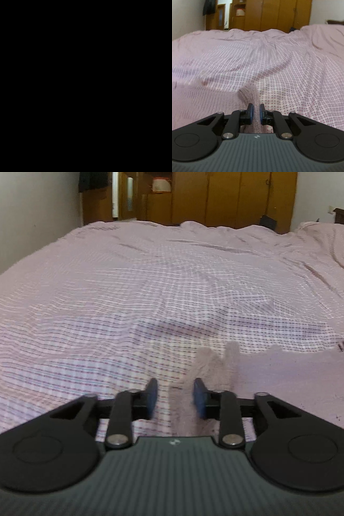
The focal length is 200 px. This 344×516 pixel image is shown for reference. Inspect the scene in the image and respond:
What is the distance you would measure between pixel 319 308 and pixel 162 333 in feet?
1.277

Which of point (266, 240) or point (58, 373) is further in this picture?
point (266, 240)

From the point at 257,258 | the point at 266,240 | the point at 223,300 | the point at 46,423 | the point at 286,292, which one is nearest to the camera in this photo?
the point at 46,423

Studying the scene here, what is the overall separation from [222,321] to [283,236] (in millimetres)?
1237

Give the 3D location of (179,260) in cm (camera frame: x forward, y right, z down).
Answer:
(49.5, 2.0, -22.2)

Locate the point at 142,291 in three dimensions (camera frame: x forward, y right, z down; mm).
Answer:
(337, -52, -92)

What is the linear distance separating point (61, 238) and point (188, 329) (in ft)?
3.093

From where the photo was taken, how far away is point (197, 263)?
0.485m

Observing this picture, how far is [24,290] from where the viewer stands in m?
0.340

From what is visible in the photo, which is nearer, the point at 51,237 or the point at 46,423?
the point at 46,423

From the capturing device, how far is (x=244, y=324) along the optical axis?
0.273 m

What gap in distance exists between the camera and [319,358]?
0.205 metres

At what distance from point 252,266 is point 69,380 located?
554 millimetres

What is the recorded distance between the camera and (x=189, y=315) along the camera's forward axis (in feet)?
0.876

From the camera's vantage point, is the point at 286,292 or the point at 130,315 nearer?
the point at 130,315

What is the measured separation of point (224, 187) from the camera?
1873 millimetres

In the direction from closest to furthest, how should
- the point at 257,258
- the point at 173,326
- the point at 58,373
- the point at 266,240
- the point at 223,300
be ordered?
1. the point at 58,373
2. the point at 173,326
3. the point at 223,300
4. the point at 257,258
5. the point at 266,240

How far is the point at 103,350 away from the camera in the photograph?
216mm

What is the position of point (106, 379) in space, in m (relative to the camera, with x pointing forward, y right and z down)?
(0.192, -0.067, 0.036)

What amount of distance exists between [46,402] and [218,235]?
3.513 ft

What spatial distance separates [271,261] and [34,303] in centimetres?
73.2

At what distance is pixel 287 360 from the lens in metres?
0.203

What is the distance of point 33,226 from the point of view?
4.927ft
